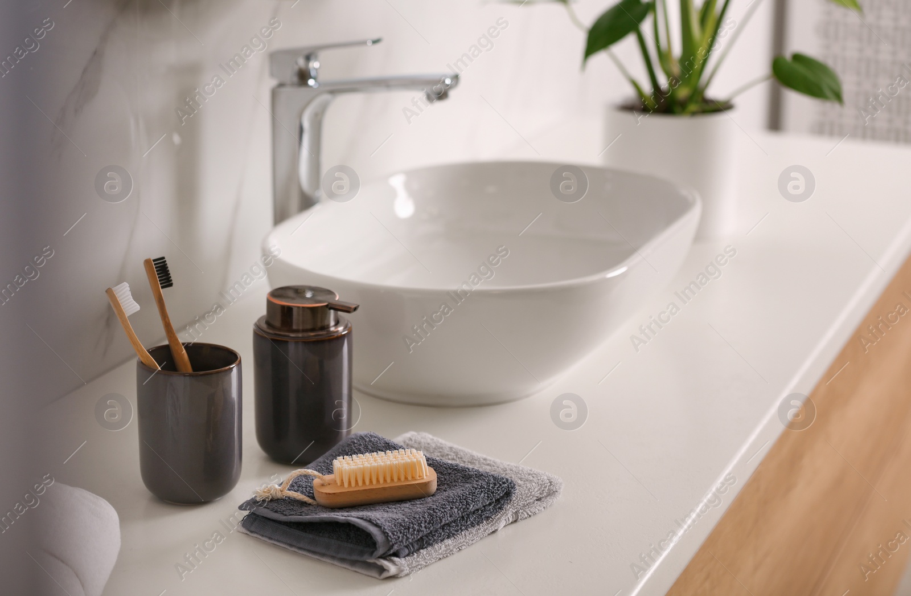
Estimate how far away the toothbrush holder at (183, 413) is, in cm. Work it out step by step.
Opposite edges: (189, 342), (189, 504)
Real size ~ 13.2 cm
Apparent size = 504 - 342 = 162 px
Focal length ~ 2030 px
Depth = focal length * real size / apparent size = 2030 * 13.2 / 162 = 165.4 cm
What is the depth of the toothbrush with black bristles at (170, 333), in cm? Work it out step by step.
Opposite edges: (154, 259), (188, 372)
Real size ~ 9.7 cm
Apparent size = sqrt((188 - 154)**2 + (372 - 259)**2) = 118 px
Depth = focal length * real size / apparent size = 2030 * 9.7 / 118 = 166.9 cm
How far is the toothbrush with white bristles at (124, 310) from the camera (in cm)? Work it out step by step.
Opposite edges: (115, 287), (157, 369)
Real size ~ 7.5 cm
Apparent size = sqrt((157 - 115)**2 + (369 - 287)**2) = 92 px
Depth = focal length * real size / apparent size = 2030 * 7.5 / 92 = 165.5 cm
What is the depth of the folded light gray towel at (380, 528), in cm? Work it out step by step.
Opposite edges: (239, 508), (561, 483)
Real size ~ 26.8 cm
Apparent size = sqrt((561 - 239)**2 + (508 - 483)**2) = 323 px
Depth = focal length * real size / apparent size = 2030 * 26.8 / 323 = 168.4 cm
